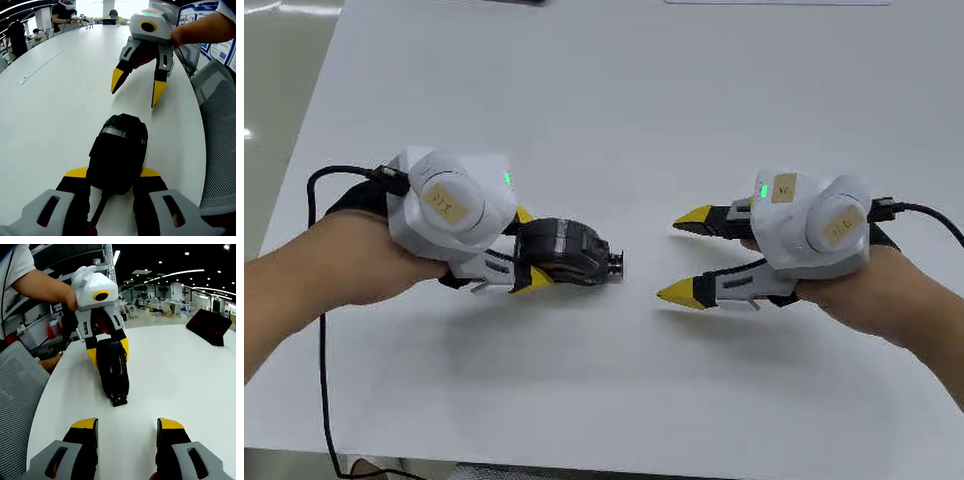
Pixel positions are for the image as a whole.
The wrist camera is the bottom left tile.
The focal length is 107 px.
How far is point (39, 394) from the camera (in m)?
0.210
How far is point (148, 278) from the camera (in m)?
4.315
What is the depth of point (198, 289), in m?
3.593
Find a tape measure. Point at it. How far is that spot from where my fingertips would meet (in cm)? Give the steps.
Where the fingertips would meet: pixel (130, 414), depth ≈ 12.5 cm
Tape measure: pixel (113, 370), depth ≈ 16.1 cm
Forward = object depth - fingertip depth = 16.1 - 12.5 = 3.6 cm
Right of the fingertips ≈ -2.5 cm
Down from the fingertips ≈ -5.5 cm
Distance = √(forward² + right² + down²) = √(3.6² + (-2.5)² + (-5.5)²) = 7.0 cm
